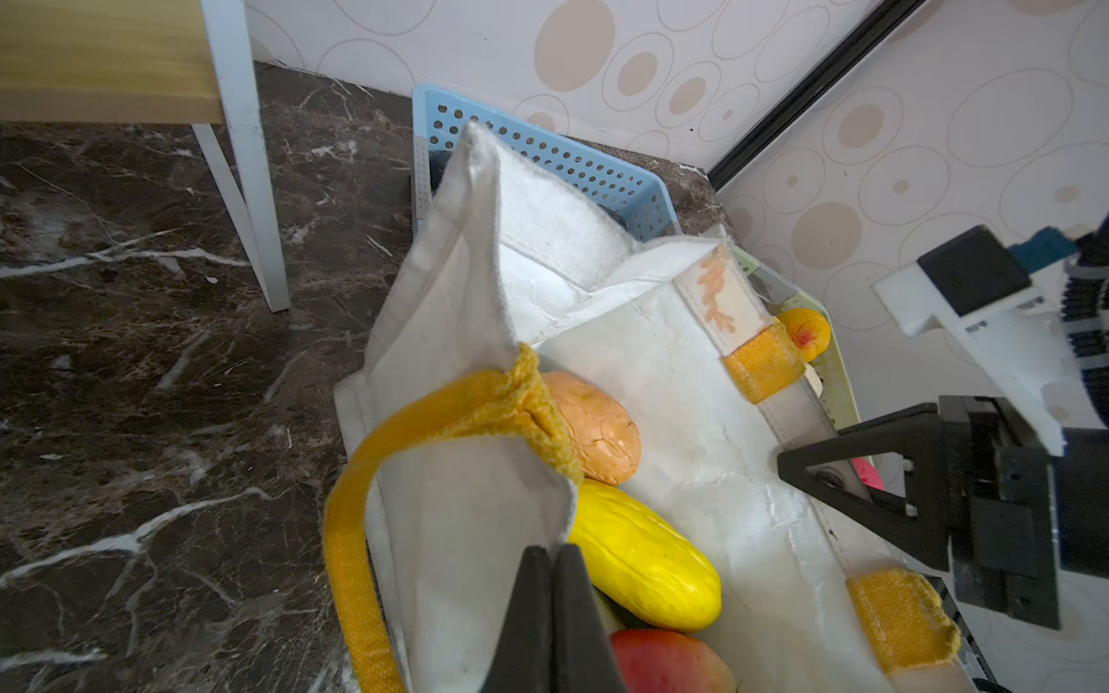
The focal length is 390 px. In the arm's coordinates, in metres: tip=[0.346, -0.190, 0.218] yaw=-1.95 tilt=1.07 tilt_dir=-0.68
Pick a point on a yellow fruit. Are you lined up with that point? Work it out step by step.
Yellow fruit: at (644, 564)
Where the gripper would land if it went straight down: (393, 582)
Gap right in the picture ≈ 0.121 m
Gap up in the picture ≈ 0.006 m
Picture right, in the arm's axes = (cos(yaw), sin(yaw)) = (cos(-1.95), sin(-1.95)) = (-0.370, -0.929)
Picture up, in the arm's axes = (-sin(yaw), cos(yaw)) = (0.929, -0.370)
Move = gap right · picture right + gap up · picture up = 0.121 · (-0.370, -0.929) + 0.006 · (0.929, -0.370) = (-0.039, -0.115) m
New position = tip + move = (0.346, -0.190) + (-0.039, -0.115) = (0.307, -0.305) m
Length of the move = √((-0.039)² + (-0.115)²) = 0.121 m
Lined up (within 0.02 m)? 0.121 ≥ 0.02, so no
